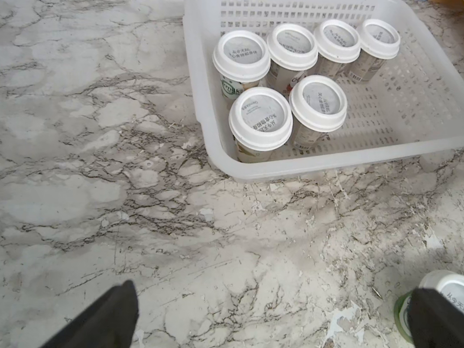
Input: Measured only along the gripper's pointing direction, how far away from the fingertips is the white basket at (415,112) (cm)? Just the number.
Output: 32.3
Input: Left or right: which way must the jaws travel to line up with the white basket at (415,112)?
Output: right
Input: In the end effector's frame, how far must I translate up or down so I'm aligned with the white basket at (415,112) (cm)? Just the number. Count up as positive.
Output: -7.1
